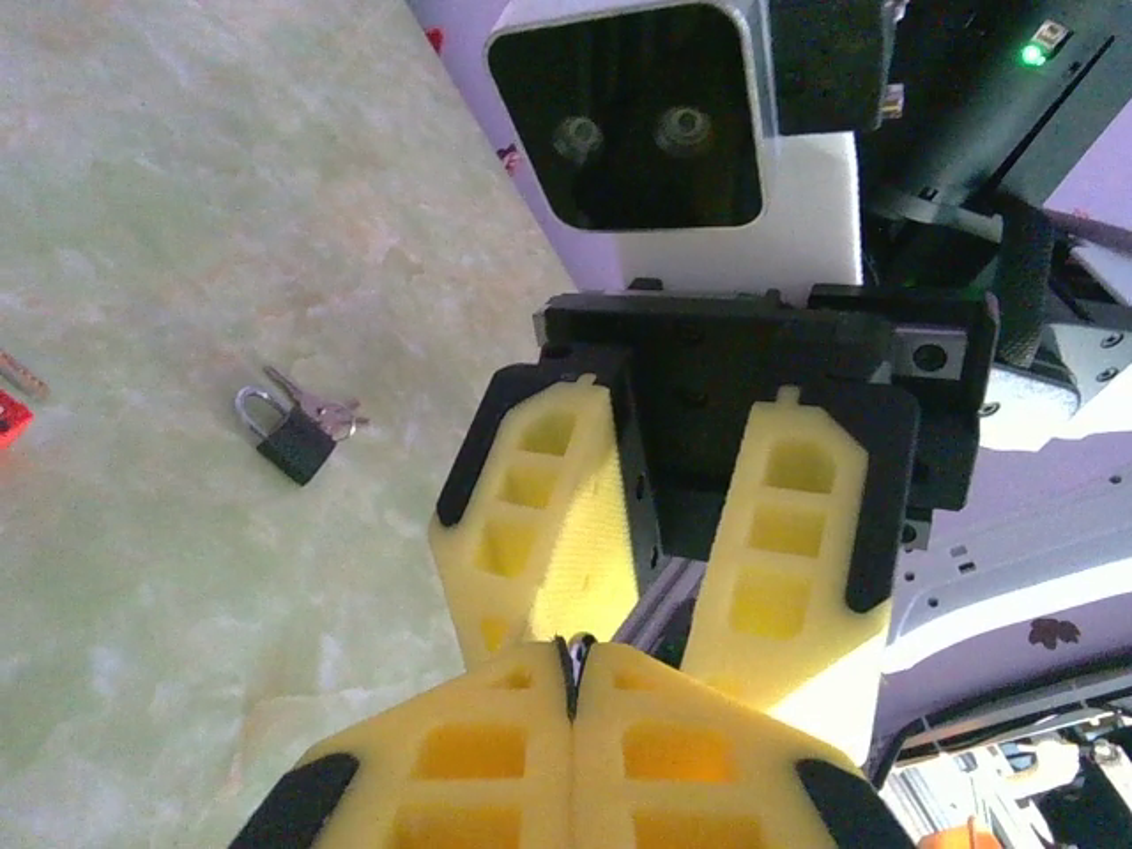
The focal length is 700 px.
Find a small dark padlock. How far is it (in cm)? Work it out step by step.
Position in the image: (296, 446)
Endpoints: (238, 395), (321, 464)
Apparent size = sqrt((321 - 238)^2 + (464 - 395)^2) = 108 px
Real size: about 5.1 cm
Depth = focal length * real size / apparent size = 700 * 5.1 / 108 = 33.1 cm
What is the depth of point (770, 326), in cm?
13.1
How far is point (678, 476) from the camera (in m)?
0.156
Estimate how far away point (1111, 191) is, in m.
0.598
